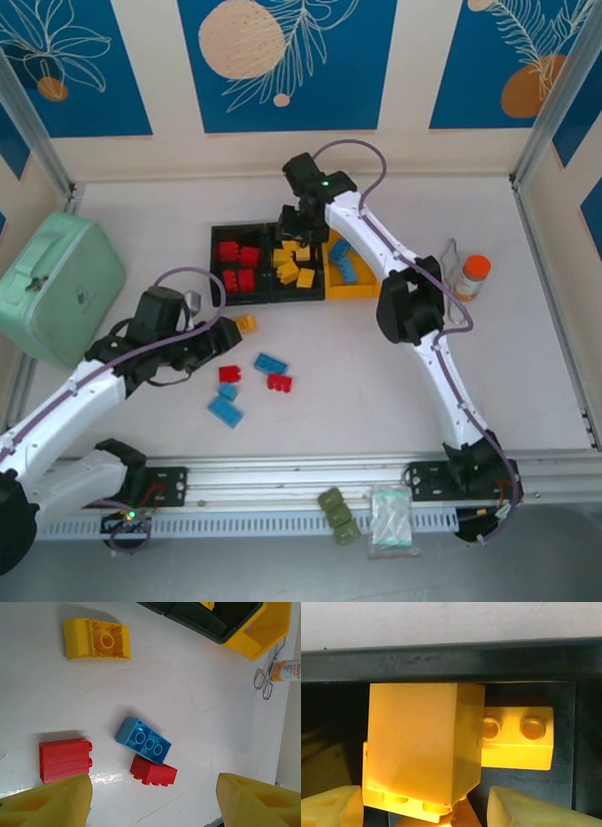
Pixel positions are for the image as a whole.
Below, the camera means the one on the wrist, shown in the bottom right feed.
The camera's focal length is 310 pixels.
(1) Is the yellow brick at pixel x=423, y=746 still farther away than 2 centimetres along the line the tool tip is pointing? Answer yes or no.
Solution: No.
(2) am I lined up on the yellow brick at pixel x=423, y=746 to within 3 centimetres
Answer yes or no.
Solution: Yes.
